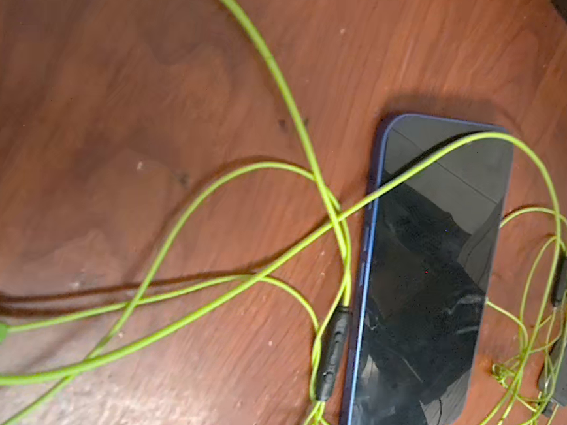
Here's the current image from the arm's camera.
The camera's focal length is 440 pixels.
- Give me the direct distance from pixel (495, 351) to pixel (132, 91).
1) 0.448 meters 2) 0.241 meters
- 2) 0.241 meters
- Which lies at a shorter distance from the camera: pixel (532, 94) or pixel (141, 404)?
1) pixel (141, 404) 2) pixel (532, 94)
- 1) pixel (141, 404)
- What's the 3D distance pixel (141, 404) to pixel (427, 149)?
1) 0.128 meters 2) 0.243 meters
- 1) 0.128 meters
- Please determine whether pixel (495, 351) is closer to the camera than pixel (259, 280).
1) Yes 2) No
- 2) No
